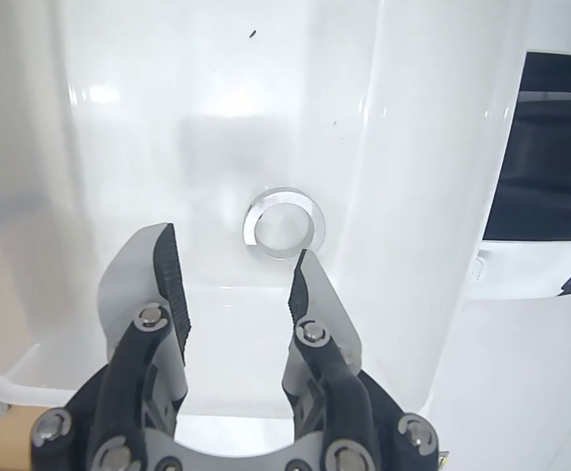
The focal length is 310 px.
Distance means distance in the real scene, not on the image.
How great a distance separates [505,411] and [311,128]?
158.5 cm

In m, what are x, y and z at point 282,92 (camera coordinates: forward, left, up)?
(0.181, 0.002, 0.081)

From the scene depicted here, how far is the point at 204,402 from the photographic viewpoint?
0.413ft

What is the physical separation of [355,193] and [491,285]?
57.5cm

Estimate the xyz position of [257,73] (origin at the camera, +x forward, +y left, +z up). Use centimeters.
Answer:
(17.6, 1.5, 9.0)

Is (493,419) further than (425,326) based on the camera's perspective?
Yes

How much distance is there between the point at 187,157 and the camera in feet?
0.600

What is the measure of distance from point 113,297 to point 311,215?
128 millimetres

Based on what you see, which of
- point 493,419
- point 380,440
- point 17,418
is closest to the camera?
point 380,440

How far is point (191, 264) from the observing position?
20.4 cm

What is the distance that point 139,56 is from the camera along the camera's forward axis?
16.3 cm

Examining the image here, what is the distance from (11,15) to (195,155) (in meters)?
0.117

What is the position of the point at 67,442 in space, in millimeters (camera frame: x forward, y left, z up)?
(56, 47, -45)

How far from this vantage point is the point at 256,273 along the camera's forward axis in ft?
0.697

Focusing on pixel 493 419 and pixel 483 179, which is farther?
pixel 493 419

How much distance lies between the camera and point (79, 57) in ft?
0.517

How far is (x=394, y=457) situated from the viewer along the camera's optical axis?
68 millimetres

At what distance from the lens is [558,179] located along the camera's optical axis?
594 mm

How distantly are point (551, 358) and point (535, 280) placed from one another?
787 millimetres

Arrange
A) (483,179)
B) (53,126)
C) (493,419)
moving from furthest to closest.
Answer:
(493,419), (53,126), (483,179)

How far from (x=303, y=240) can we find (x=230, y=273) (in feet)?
0.179

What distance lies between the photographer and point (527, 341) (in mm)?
1129
